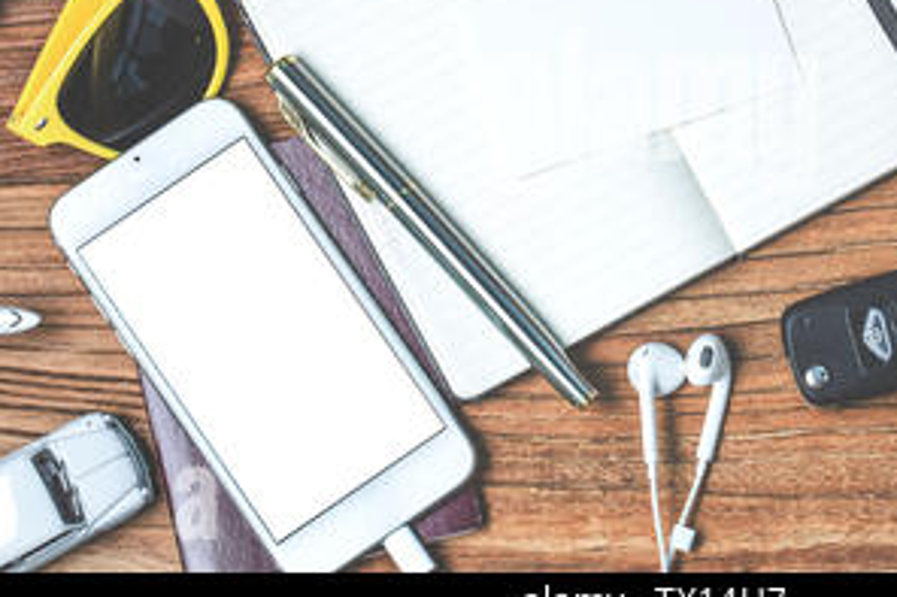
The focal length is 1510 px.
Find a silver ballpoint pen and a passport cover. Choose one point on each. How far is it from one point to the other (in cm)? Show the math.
Silver ballpoint pen: pixel (422, 219), depth ≈ 45.3 cm
Passport cover: pixel (186, 462), depth ≈ 46.4 cm
Offset in the image plane ≈ 10.6 cm
Depth offset = 46.4 − 45.3 = 1.1 cm
Total distance = √(offset in the image plane² + depth offset²) = √(10.6² + 1.1²) = 10.7 cm
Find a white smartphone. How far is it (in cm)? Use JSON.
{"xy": [265, 337], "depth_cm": 46.0}
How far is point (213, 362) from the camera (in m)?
0.46
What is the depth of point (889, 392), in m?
0.46
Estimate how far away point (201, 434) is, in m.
0.46
